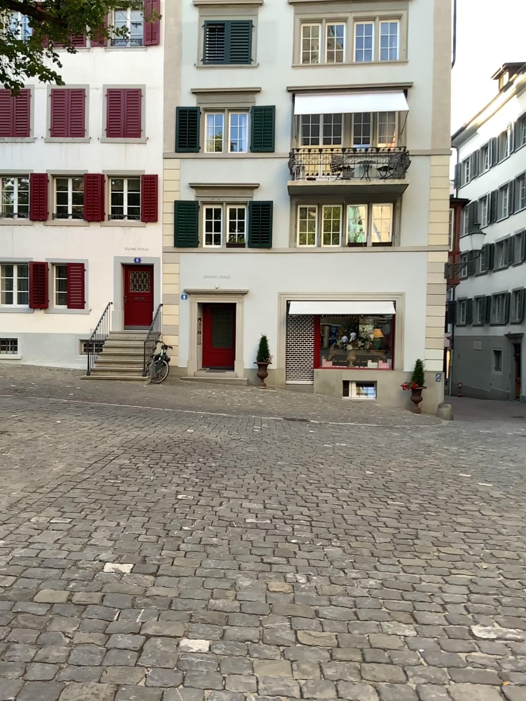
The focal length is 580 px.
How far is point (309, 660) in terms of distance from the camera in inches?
93.3

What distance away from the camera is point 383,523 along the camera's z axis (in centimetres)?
435

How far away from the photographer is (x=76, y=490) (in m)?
4.50

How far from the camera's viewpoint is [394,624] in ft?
9.02

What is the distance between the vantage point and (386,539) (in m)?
3.98

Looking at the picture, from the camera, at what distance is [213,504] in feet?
14.8

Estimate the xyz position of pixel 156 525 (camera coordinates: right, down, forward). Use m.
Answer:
(-0.71, 1.23, 3.91)

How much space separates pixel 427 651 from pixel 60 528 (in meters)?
2.34

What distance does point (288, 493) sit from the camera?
4.96 meters

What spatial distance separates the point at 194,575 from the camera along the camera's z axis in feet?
10.4

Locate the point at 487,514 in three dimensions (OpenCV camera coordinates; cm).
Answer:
(183, 140, 473)

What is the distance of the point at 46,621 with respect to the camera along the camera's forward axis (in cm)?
259

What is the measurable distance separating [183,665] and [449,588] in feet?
5.33

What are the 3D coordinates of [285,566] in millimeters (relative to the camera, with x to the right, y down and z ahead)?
(132, 1288, 3355)
